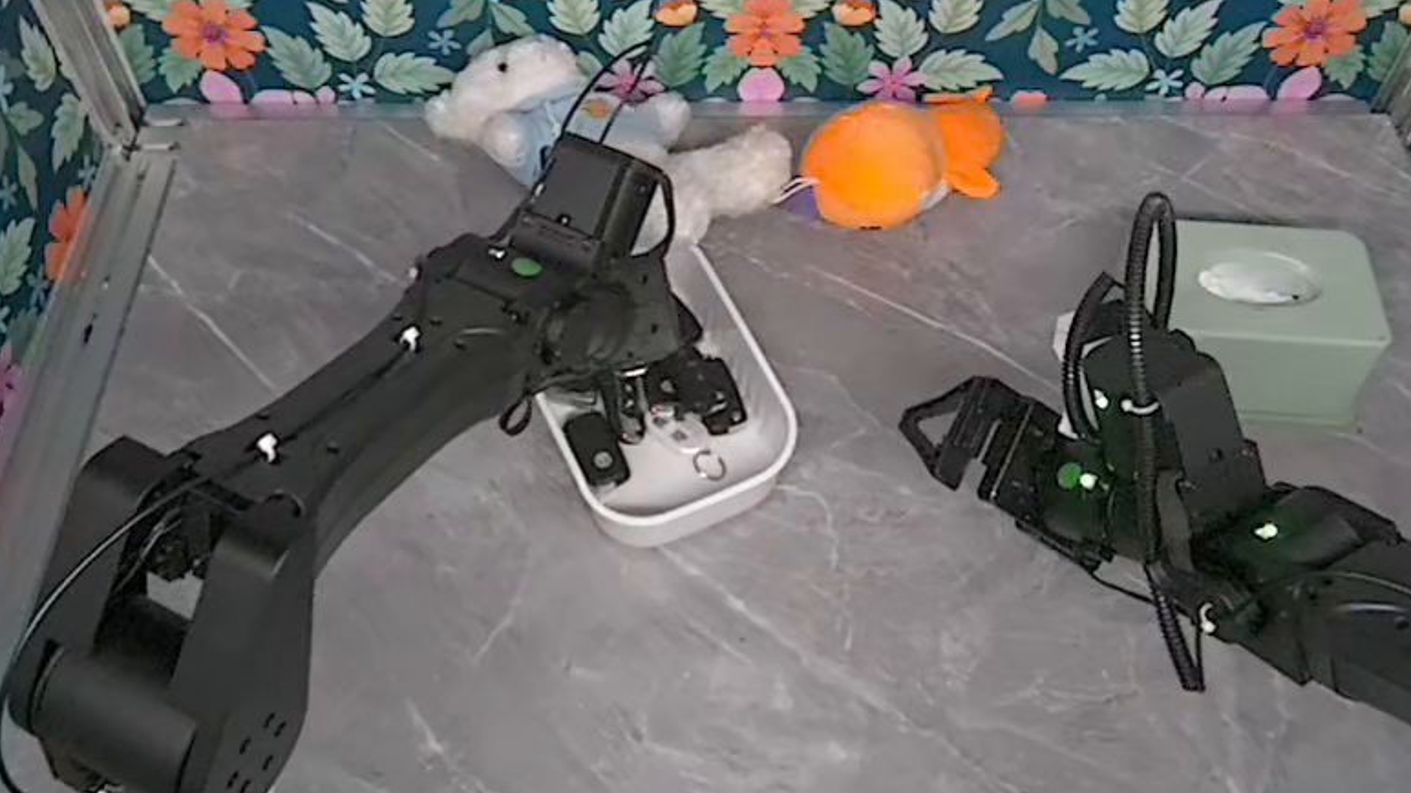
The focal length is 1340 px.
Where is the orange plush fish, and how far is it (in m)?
(874, 165), 1.091 m
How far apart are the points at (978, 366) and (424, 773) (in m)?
0.503
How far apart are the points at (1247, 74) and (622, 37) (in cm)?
57.8
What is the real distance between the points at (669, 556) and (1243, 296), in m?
0.465
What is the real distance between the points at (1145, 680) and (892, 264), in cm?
37.6
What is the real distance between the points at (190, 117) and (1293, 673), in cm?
103.3
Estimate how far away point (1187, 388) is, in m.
0.643
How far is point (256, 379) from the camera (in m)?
1.048
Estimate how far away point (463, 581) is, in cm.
94.2
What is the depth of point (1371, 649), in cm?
56.1
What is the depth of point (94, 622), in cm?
48.9
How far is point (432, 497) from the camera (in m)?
0.986
